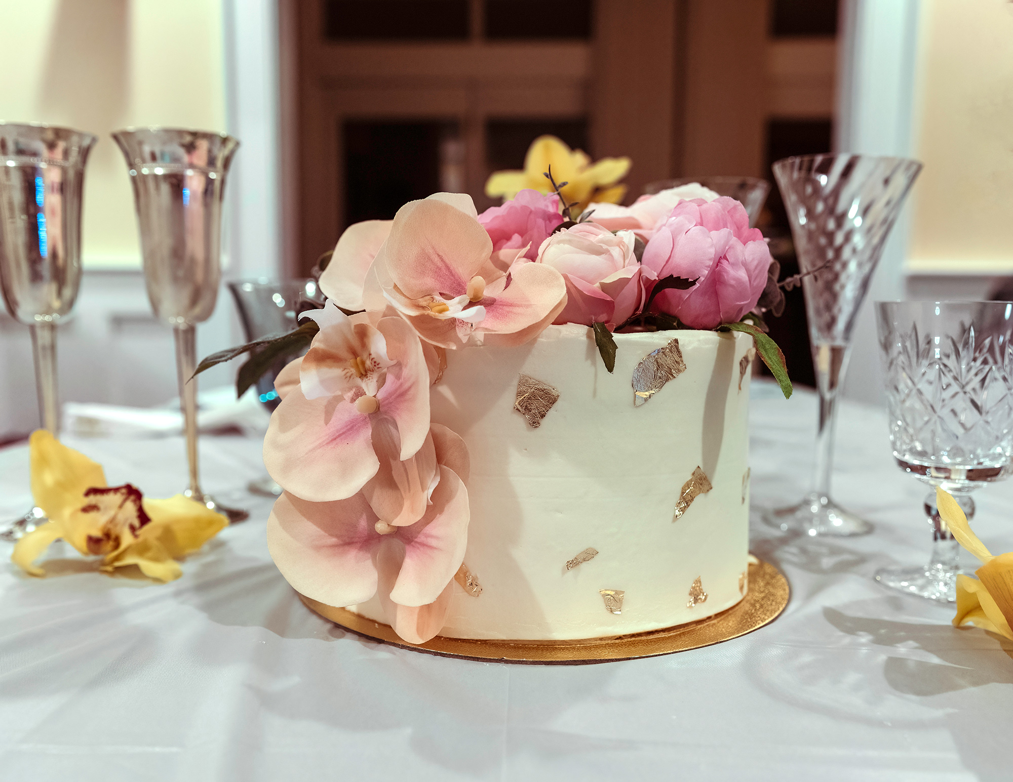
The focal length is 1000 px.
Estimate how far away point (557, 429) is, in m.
0.446
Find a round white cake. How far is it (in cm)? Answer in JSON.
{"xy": [598, 482], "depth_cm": 45.1}
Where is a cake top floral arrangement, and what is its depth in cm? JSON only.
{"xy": [454, 304], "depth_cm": 41.5}
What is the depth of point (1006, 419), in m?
0.493
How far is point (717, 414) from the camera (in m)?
0.478
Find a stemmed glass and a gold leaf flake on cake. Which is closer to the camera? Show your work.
Stemmed glass: at (182, 246), depth ≈ 64.3 cm
Gold leaf flake on cake: at (656, 372), depth ≈ 45.0 cm
Comparison: 45.0 < 64.3
Closer: gold leaf flake on cake
